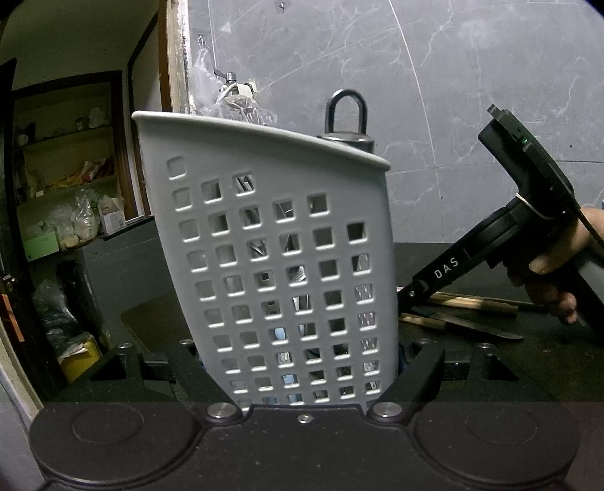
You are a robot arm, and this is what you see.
Input: How far does the loop handle @ (345,113) lie from the point of view of this shot in centimetres? No need to be exact. Reply in plain English.
Output: As far as I can tell, the loop handle @ (345,113) is 53 centimetres from the camera.
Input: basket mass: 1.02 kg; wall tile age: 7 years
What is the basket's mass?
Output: The basket's mass is 1.02 kg.
Input: What is the distance between the camera and the spot at pixel (235,116) in centimetres? No need to be exact. Reply in plain English.
Output: In this image, the depth of the spot at pixel (235,116) is roughly 54 centimetres.
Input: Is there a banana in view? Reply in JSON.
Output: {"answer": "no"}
Input: Is the grey perforated utensil basket @ (279,265) nearer the camera than the spot at pixel (193,34), or is it the reverse? Reply in plain English.
Output: The nearer to the camera, of the grey perforated utensil basket @ (279,265) and the spot at pixel (193,34), is the grey perforated utensil basket @ (279,265).
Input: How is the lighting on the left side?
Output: Dim and shadowy
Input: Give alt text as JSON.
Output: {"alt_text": "A pale perforated basket on a dark surface in front of a marbled grey wall, with a hand holding a black device marked DAS on the right."}
